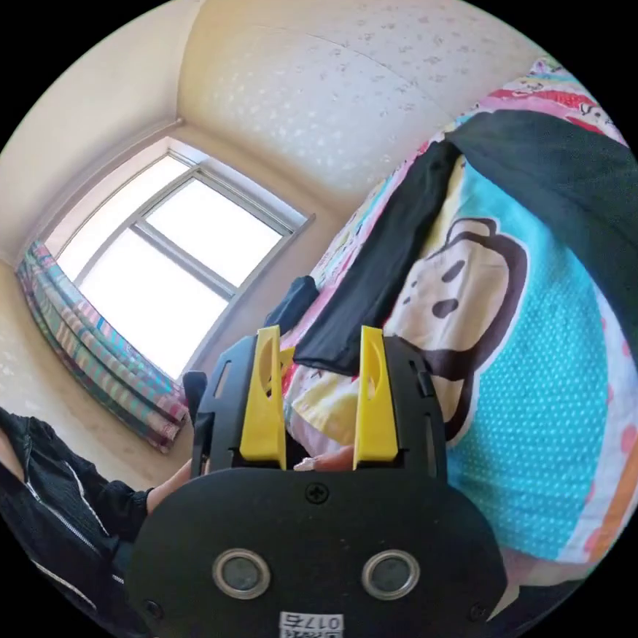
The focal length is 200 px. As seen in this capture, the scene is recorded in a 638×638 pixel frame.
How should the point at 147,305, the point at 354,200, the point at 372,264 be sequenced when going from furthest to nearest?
the point at 354,200 → the point at 147,305 → the point at 372,264

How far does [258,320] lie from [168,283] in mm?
846

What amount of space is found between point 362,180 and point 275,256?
3.368 ft

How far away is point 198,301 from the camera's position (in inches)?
58.70

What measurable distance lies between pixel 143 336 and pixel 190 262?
709mm

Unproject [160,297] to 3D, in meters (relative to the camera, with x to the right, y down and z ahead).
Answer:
(-1.265, -0.198, 1.349)

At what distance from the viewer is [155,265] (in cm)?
136.9

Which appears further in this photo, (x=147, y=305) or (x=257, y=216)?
(x=257, y=216)

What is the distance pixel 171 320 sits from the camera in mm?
1355

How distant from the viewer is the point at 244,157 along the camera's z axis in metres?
1.681

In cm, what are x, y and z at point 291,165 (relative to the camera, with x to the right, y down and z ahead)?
(-26.5, -152.1, 169.7)

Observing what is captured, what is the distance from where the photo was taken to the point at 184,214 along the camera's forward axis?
157.2 centimetres

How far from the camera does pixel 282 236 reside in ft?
6.430

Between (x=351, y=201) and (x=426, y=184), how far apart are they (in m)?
1.653

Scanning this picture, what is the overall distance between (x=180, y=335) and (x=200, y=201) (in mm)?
1336

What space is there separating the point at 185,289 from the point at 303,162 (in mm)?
1558

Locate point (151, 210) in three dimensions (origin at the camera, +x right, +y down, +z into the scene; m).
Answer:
(-1.567, -1.062, 1.390)

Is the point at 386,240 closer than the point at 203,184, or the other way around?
the point at 386,240

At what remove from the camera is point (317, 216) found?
1.888m

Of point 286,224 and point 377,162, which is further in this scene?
point 286,224

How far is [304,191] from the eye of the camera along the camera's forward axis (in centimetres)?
188.2

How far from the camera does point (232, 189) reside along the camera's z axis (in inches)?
69.90

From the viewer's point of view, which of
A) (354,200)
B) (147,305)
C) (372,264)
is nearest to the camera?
(372,264)
